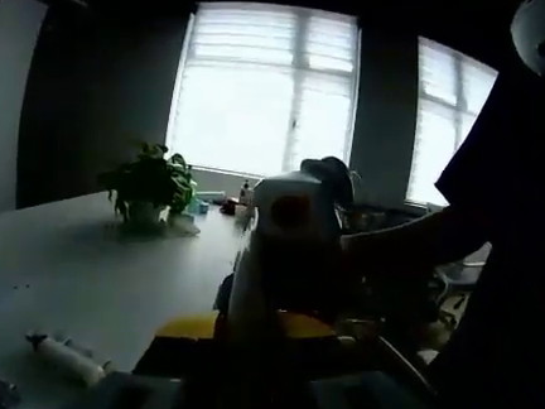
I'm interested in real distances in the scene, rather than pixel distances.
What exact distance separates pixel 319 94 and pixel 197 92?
1.196 m

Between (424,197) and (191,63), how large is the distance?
2.764 metres

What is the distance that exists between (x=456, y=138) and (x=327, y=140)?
150.2cm

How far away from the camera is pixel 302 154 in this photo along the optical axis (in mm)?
2441

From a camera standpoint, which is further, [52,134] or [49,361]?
[52,134]

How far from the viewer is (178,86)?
92.13 inches

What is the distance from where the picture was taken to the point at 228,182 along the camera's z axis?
8.056 ft

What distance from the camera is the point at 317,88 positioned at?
2333 mm

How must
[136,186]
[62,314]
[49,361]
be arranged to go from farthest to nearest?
1. [136,186]
2. [62,314]
3. [49,361]

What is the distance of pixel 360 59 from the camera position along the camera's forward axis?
221.3 cm

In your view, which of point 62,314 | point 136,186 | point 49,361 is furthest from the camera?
point 136,186

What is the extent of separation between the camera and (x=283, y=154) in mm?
2451

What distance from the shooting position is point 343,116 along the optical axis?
93.04 inches

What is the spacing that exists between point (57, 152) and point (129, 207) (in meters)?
2.591

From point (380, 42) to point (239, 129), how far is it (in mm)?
1714

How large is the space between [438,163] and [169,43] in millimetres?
3069

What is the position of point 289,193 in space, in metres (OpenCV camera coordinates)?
(0.012, -0.008, 0.194)

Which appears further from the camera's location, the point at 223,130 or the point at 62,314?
the point at 223,130

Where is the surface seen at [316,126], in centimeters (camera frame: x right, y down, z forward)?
(41.5, -71.7, 239.4)

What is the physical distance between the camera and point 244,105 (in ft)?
7.860

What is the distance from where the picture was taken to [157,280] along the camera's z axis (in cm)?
63.5

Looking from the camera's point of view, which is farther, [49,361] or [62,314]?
[62,314]

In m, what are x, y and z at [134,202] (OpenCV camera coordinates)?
(-0.519, -0.003, 0.909)
